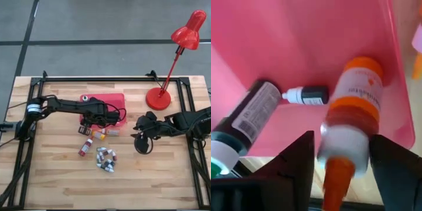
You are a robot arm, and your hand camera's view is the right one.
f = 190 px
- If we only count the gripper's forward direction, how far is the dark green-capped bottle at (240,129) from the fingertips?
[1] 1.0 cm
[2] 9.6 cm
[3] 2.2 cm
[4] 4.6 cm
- [4]
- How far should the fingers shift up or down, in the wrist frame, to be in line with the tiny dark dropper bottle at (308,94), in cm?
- Up 0.5 cm
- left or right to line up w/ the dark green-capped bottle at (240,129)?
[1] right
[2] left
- [2]
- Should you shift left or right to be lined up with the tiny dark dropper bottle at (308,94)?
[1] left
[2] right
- [1]
